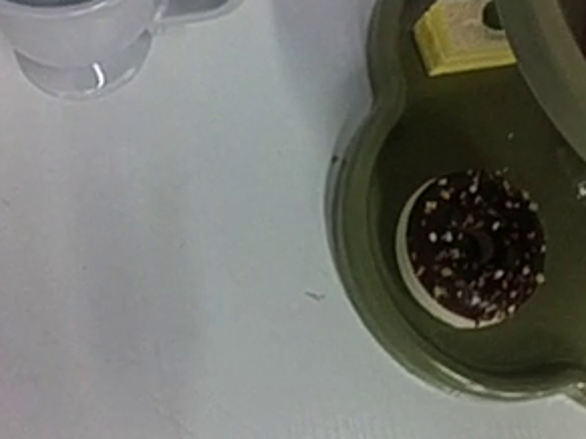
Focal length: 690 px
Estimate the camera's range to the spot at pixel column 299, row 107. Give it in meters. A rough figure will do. Depth: 0.31 meters.
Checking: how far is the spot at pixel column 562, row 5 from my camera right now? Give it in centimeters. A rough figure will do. Looks like 19 centimeters.
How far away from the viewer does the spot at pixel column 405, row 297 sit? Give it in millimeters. Approximately 292 millimeters.
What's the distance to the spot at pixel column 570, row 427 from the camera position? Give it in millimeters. The depth is 304 millimeters.
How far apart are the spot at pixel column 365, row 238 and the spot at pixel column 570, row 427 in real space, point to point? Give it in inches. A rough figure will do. Estimated: 5 inches.
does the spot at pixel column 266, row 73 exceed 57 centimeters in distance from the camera no
